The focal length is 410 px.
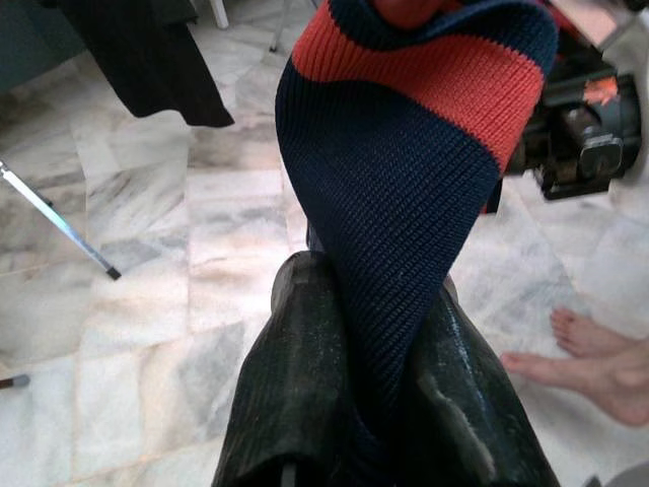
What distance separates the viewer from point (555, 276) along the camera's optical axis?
96.6 centimetres

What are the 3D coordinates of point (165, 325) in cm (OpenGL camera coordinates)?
(-38.2, -18.8, -96.2)

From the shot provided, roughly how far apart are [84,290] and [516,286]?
1.072m

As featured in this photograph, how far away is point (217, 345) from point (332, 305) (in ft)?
3.011

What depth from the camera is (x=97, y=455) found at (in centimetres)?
81.4

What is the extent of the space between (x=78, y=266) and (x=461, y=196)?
1249mm

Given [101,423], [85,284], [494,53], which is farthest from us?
[85,284]

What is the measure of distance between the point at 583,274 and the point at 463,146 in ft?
3.529

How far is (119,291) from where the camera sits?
103.4cm

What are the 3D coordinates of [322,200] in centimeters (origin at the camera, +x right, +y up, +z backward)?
(-0.1, 0.8, -7.2)

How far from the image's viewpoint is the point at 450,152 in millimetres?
61

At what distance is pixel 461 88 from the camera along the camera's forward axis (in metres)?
0.062

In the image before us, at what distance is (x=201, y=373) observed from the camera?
885 millimetres

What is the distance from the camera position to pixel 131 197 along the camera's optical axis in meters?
1.234

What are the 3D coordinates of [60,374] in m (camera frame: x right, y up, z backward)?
(-0.606, -0.293, -0.921)

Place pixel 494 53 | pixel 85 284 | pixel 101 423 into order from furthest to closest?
pixel 85 284 → pixel 101 423 → pixel 494 53

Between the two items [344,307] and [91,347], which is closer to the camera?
[344,307]

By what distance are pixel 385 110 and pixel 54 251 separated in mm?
1331

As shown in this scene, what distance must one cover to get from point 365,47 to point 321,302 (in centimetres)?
4.0

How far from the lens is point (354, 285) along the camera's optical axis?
63mm

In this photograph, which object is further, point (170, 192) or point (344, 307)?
point (170, 192)

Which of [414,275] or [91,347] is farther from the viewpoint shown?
[91,347]

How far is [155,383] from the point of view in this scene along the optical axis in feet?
2.902
